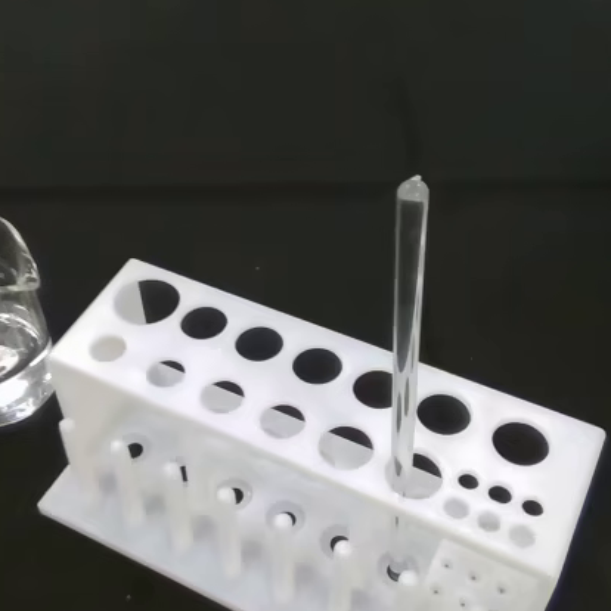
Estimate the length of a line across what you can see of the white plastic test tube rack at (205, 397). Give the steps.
Physical size: about 22.4 cm
Opposite edges: (58, 394), (559, 577)
Size in pixels = sqrt((559 - 58)^2 + (577 - 394)^2) = 533 px
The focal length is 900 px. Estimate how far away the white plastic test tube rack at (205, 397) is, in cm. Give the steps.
Depth = focal length * physical size / size in pixels = 900 * 22.4 / 533 = 37.8 cm
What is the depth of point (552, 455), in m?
0.350
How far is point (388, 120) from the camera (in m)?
0.648
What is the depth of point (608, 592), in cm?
40.5
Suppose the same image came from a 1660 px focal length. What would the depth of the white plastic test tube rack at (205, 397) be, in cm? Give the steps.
Depth = focal length * physical size / size in pixels = 1660 * 22.4 / 533 = 69.8 cm
